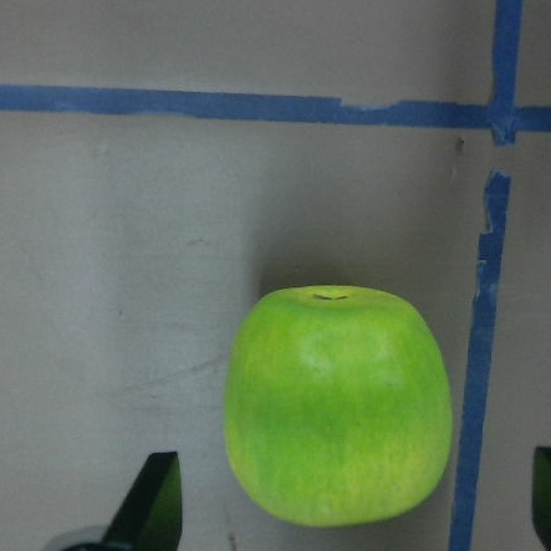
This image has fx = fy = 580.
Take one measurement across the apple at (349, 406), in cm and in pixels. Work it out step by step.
True size ~ 7.6 cm
Edges: (224, 406), (450, 406)
Apparent size = 450 - 224 = 226 px
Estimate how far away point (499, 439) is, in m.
0.247
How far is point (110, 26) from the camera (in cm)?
21.2
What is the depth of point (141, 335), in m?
0.237
